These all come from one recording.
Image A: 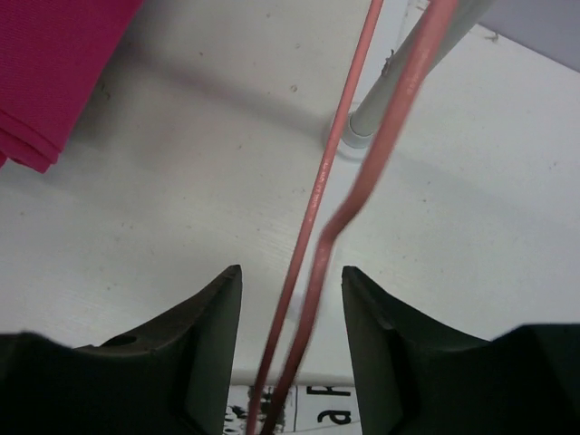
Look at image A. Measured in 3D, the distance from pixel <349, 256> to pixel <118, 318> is 0.222 metres.
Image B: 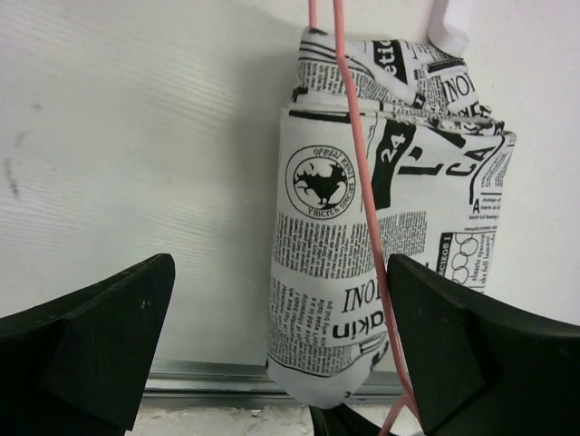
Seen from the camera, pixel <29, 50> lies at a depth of 0.217 metres.
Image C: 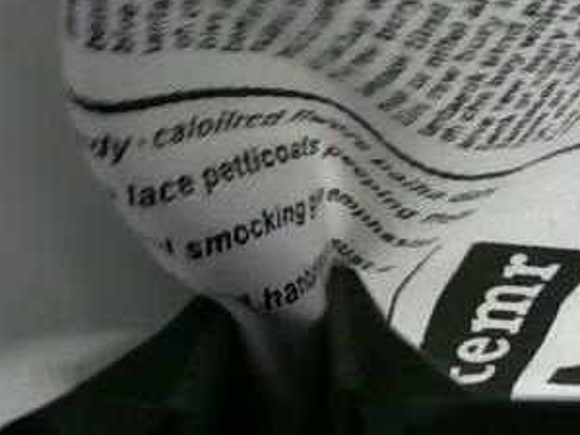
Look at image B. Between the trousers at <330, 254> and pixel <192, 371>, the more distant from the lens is pixel <192, 371>.
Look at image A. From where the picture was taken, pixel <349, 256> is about 0.354 metres away.
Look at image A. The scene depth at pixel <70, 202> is 0.323 metres.
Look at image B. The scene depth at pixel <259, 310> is 0.320 metres.
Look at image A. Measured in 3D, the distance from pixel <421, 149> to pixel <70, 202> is 0.350 metres.
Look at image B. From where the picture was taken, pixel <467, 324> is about 0.081 metres away.
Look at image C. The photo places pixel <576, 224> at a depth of 0.148 metres.
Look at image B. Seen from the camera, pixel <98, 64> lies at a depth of 0.233 metres.
